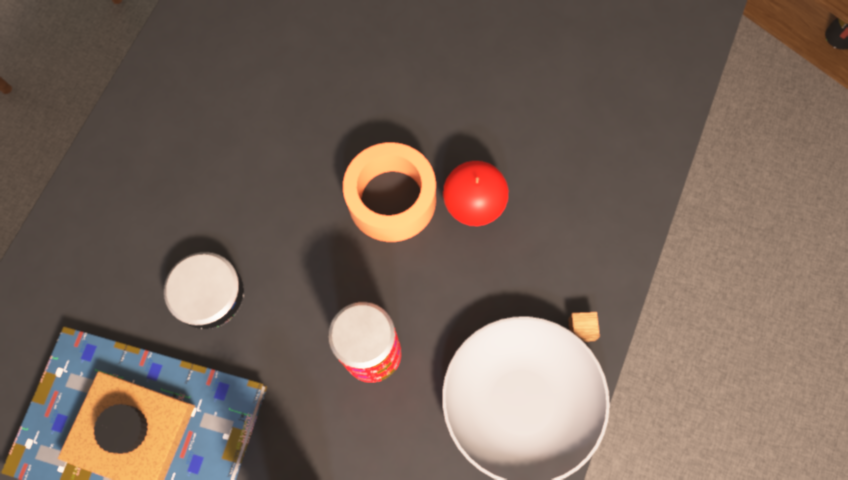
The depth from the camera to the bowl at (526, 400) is 834 mm.
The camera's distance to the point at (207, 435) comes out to 816 mm.
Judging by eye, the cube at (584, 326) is 834 mm from the camera.
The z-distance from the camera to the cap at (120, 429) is 778 mm.
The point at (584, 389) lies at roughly 824 mm from the camera.
